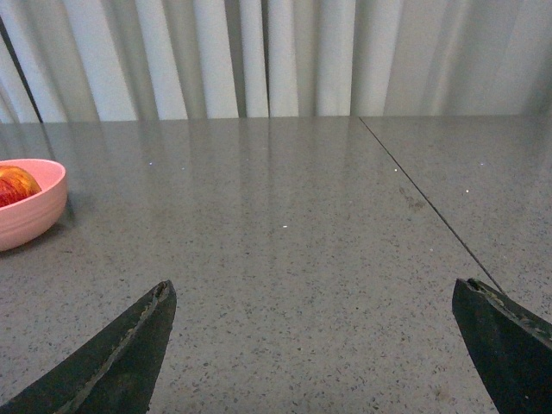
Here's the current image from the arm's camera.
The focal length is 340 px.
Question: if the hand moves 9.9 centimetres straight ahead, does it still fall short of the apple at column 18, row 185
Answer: Yes.

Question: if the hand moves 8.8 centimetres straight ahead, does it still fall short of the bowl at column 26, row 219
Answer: Yes.

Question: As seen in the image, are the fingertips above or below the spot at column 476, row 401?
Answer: Above.

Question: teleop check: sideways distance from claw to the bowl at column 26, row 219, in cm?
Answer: Left by 22.7 centimetres.

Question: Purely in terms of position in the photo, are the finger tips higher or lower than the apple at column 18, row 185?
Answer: Lower.

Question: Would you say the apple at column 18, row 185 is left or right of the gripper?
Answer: Left.

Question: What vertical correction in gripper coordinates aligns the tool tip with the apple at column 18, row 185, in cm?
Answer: Down by 7.1 centimetres.

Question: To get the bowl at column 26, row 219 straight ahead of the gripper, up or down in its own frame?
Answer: Down.

